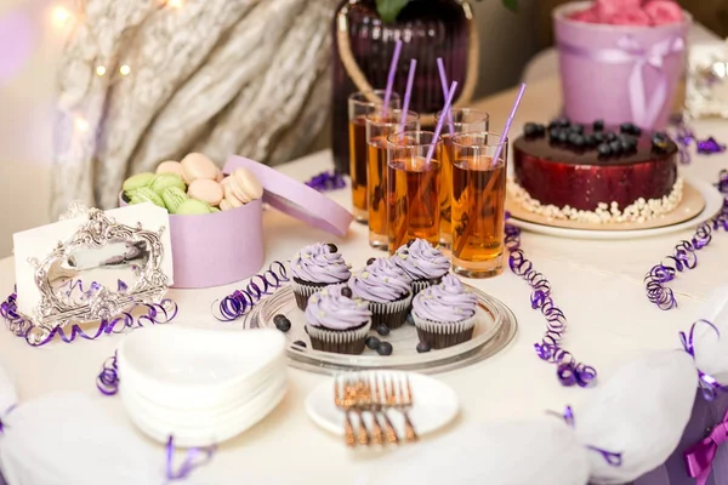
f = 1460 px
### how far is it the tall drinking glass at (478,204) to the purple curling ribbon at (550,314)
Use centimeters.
15

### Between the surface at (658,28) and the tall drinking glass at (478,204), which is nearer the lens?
tall drinking glass at (478,204)

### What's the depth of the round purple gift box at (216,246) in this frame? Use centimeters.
160

